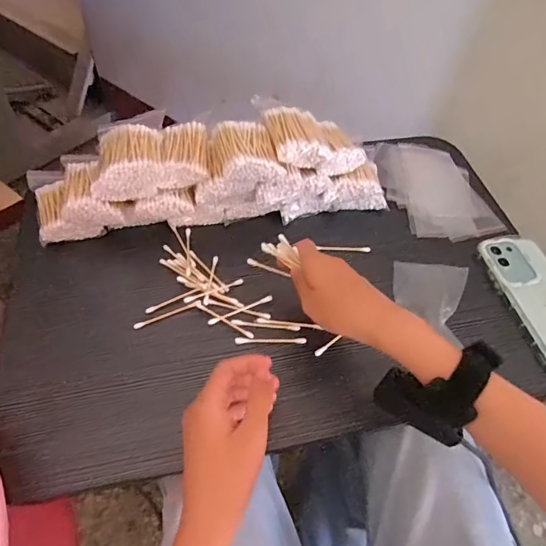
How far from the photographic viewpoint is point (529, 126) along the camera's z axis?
68.4 cm

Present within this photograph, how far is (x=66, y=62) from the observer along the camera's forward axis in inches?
50.98

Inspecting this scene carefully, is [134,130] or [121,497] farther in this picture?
[121,497]

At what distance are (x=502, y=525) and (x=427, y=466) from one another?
9.7 centimetres

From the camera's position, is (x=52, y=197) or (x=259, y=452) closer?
(x=259, y=452)

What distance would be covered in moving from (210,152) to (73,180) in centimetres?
15.7

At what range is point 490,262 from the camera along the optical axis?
48.3cm

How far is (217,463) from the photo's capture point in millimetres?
290

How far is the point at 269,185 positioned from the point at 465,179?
283 mm

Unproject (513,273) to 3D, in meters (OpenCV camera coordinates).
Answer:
(0.268, 0.000, 0.476)

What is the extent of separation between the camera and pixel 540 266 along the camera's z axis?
0.48 meters

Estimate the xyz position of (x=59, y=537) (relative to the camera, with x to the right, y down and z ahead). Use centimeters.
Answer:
(-19.2, 23.7, 38.8)

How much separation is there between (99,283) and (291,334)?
24.5 centimetres

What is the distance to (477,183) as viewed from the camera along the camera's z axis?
0.56 meters

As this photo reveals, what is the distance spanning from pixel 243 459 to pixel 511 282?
0.35 meters

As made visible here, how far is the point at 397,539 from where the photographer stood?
39.4 centimetres

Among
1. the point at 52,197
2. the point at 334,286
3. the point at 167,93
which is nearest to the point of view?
the point at 334,286

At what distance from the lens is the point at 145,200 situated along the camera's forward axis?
0.46 meters

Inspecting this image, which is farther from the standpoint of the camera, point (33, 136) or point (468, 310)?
point (33, 136)

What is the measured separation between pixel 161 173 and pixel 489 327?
1.247 feet

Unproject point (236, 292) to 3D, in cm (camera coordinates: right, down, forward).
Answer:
(-3.9, 2.0, 45.9)

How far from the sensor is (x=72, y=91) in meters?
1.31

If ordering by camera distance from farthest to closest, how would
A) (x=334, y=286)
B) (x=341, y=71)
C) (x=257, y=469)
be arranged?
1. (x=341, y=71)
2. (x=334, y=286)
3. (x=257, y=469)
